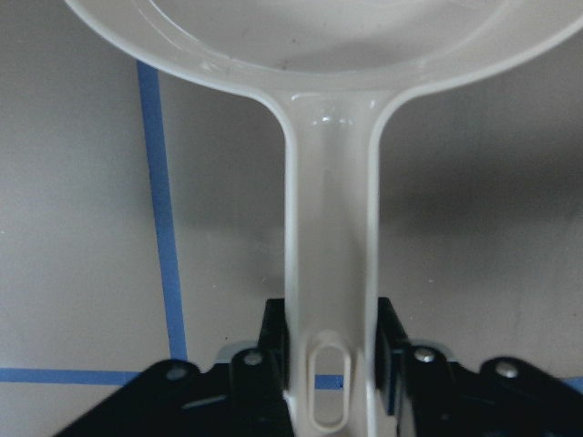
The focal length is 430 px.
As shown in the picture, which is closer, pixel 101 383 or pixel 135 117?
pixel 135 117

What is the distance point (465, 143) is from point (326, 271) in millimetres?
101

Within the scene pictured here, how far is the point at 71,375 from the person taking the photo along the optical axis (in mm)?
253

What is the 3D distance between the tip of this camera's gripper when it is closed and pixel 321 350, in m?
0.01

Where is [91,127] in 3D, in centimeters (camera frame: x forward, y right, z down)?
(21.2, -10.3, -4.5)

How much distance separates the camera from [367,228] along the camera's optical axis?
0.15m

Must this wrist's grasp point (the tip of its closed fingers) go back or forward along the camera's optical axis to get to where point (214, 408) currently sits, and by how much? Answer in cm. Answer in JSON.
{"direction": "back", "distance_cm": 5.8}

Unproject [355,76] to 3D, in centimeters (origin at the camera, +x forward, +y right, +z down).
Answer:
(18.8, 2.5, -6.2)

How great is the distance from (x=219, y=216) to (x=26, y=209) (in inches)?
4.06

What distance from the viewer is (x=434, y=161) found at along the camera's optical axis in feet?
0.68

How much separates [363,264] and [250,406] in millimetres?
77

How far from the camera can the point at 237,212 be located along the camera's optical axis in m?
0.22

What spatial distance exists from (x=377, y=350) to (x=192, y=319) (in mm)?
133

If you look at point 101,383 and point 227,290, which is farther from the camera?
point 101,383

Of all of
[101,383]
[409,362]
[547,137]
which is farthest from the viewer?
[101,383]

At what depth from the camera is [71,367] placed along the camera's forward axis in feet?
0.82

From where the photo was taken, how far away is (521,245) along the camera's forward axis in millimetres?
217

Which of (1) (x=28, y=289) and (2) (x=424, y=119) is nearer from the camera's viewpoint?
(2) (x=424, y=119)

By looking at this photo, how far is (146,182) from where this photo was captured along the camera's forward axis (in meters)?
0.22

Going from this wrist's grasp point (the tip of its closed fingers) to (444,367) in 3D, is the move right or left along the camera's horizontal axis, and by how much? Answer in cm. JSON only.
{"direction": "right", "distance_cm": 2.5}

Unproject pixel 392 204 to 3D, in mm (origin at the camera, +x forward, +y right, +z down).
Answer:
(214, 47, -7)

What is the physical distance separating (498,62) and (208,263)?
16.5 cm

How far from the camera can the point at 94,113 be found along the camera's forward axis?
0.21 metres

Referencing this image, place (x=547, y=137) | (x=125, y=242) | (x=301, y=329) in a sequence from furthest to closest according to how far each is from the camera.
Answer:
(x=125, y=242), (x=547, y=137), (x=301, y=329)

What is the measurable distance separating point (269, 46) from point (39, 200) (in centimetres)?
14.5

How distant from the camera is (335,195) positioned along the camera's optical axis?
15.6 centimetres

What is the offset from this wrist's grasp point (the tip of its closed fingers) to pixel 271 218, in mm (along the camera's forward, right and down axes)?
(61, -25, -38)
